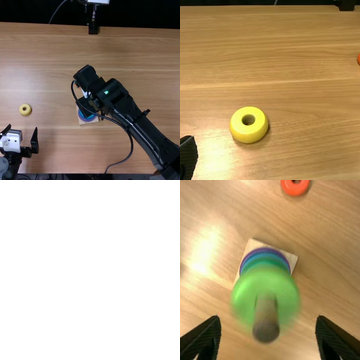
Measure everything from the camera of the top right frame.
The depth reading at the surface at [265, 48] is 38.9 centimetres.
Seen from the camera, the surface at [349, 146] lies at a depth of 22.8 centimetres.
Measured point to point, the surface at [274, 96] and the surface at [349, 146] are 12.8 centimetres apart.
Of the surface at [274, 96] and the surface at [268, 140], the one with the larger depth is the surface at [274, 96].
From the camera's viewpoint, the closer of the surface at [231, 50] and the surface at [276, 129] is the surface at [276, 129].
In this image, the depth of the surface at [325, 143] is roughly 23.2 centimetres.
